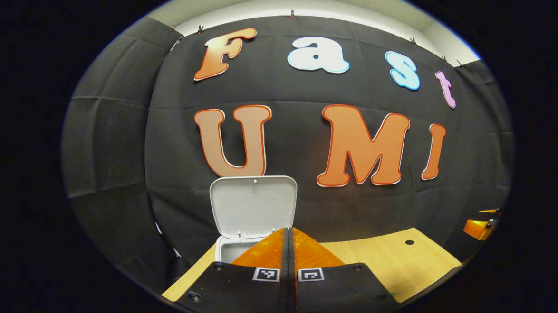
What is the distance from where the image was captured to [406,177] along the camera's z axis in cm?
49.2

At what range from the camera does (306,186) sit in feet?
1.789

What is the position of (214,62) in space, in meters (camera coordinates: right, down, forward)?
(-0.291, -0.469, 0.504)

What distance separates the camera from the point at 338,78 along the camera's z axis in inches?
18.37

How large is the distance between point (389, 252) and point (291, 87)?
3.202 feet

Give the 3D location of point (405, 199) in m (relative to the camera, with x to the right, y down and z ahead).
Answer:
(0.604, 0.236, 0.518)

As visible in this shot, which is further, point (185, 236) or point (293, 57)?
point (185, 236)

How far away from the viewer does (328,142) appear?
0.500 m

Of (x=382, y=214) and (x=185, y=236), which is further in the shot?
(x=185, y=236)

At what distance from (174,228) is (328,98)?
1.043 metres

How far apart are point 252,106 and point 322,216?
0.556m

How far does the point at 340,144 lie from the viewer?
1.611 feet

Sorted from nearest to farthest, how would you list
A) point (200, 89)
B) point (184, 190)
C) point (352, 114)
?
point (352, 114) < point (200, 89) < point (184, 190)

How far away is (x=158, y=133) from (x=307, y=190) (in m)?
0.714

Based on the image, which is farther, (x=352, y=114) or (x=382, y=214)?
(x=382, y=214)

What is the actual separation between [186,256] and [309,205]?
0.914m

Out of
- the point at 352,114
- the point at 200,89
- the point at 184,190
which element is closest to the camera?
the point at 352,114

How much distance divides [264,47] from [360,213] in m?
0.916

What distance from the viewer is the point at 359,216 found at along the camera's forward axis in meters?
0.568

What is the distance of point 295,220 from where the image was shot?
1.987 feet

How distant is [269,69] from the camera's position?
49.2 centimetres

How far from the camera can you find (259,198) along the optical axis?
35.6 cm

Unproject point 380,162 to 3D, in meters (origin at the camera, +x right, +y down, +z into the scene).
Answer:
(0.384, 0.027, 0.489)
